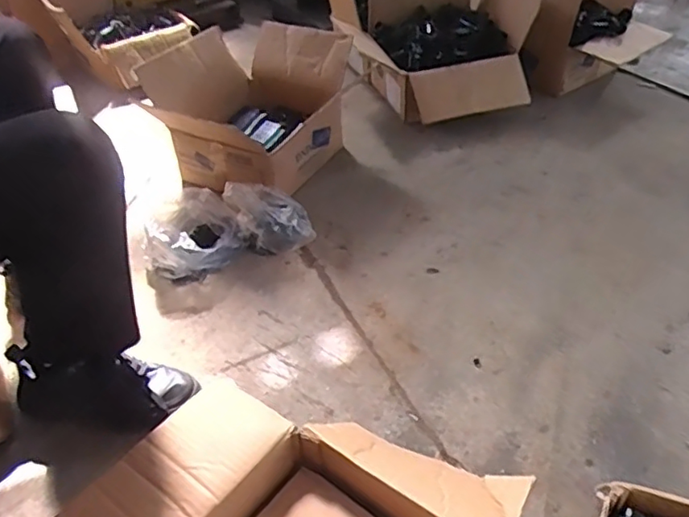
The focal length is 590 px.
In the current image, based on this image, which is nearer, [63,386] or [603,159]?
[63,386]

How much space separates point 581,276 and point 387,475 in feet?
1.953

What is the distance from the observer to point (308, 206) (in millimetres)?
1262

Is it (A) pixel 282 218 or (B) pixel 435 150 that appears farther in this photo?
(B) pixel 435 150

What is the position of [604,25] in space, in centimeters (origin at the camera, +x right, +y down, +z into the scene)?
(67.8, -60.7, 153.0)

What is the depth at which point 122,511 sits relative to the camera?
631 mm

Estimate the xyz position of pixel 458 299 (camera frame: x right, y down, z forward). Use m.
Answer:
(0.204, 0.073, 1.052)

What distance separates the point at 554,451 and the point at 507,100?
0.984m

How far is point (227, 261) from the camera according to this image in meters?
1.138

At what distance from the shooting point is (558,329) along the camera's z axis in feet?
3.182

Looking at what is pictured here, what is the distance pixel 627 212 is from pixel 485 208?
0.285 meters

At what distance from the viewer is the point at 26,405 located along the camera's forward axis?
84.4cm

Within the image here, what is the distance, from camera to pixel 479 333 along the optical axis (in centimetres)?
98.4

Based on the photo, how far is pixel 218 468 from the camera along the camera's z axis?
0.668 m

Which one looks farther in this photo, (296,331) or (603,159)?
(603,159)

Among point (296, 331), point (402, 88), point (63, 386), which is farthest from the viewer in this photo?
point (402, 88)

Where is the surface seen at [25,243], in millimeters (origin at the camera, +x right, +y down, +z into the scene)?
(-371, -17, 683)

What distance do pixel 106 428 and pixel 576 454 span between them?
0.657 metres

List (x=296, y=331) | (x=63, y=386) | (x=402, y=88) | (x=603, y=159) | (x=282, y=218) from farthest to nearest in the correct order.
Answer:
(x=402, y=88), (x=603, y=159), (x=282, y=218), (x=296, y=331), (x=63, y=386)

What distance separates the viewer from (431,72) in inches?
58.36

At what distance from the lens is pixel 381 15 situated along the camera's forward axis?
5.369 ft

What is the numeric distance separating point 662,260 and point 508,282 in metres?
0.298

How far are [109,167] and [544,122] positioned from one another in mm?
1170
